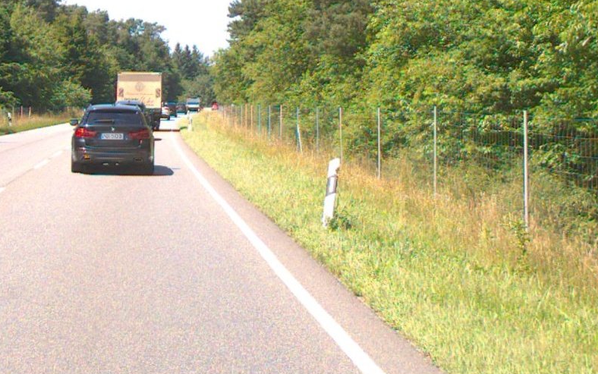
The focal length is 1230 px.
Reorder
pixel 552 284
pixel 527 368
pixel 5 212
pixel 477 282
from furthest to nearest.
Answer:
pixel 5 212, pixel 552 284, pixel 477 282, pixel 527 368

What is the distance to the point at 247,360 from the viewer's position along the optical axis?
7.49 m

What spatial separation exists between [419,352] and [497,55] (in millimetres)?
20886

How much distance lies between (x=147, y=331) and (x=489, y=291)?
2.70 meters

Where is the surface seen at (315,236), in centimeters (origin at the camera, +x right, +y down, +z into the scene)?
(17, 52, 1377)

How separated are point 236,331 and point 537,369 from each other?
2318 millimetres

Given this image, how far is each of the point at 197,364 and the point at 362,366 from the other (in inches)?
38.4

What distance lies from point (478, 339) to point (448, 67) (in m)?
20.0

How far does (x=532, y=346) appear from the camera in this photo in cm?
744

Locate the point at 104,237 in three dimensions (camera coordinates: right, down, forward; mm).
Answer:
(-2247, 567, 14072)

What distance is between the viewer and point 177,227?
50.5 feet

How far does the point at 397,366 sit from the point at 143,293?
122 inches

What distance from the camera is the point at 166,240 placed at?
13960mm

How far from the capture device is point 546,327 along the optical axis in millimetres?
8453

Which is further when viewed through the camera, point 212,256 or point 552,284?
point 212,256

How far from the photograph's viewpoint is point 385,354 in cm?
793

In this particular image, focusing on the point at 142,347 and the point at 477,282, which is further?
the point at 477,282

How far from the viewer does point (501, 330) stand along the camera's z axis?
25.9ft

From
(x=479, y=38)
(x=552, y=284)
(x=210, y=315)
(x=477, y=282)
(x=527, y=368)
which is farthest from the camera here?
(x=479, y=38)

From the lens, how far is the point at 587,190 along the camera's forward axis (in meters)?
19.9

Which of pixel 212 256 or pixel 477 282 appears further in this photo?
pixel 212 256

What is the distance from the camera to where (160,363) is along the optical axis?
735cm

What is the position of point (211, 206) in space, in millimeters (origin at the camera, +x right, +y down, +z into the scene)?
(-1317, 284, 18440)
